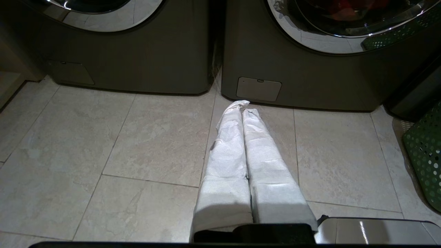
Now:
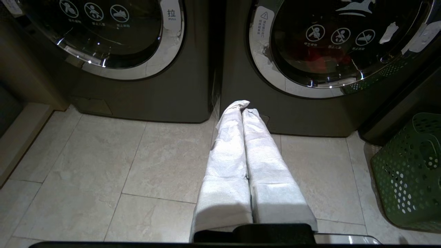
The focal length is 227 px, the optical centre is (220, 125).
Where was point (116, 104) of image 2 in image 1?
[98, 69]
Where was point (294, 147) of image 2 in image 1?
[310, 123]
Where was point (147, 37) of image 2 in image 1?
out of view
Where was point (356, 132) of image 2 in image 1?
[381, 106]
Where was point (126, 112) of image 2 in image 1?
[110, 80]
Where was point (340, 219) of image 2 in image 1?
[370, 205]
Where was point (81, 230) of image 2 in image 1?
[49, 219]
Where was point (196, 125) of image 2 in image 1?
[194, 98]
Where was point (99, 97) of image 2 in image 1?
[76, 59]
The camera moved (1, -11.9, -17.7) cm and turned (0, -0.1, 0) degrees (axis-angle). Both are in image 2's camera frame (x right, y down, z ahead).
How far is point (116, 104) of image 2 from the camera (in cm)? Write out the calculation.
Same point in image 1: (98, 69)
Lens distortion: small
Without the rotation = (98, 69) rotated by (0, 0.1, 0) degrees = (99, 69)
Shift in y = 69 − 104 = -35 px
Pixels from centre = 69 − 125 = -56 px
Depth = (focal length × move down − pixels from centre × move ahead) / shift = (227 × (-11.9) − (-56) × (-17.7)) / (-35) = (-2701.3 − 991.2) / (-35) = -3692.5 / (-35) = 105.5 cm
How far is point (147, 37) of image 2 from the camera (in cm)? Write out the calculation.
Same point in image 1: out of view, so can't triangulate
Estimated depth ≈ 75.1 cm
